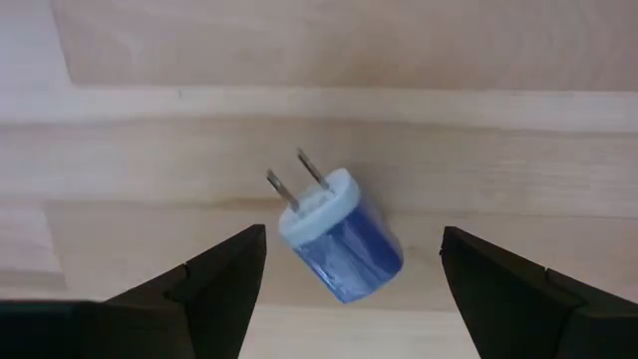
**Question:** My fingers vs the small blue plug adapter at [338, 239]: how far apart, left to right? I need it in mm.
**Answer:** Left 5 mm.

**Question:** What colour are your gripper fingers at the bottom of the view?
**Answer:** Black

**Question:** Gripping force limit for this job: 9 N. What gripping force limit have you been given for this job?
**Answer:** My gripping force limit for this job is 9 N.

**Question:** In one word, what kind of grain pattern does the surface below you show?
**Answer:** Wood

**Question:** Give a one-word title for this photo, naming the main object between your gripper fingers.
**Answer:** Plug

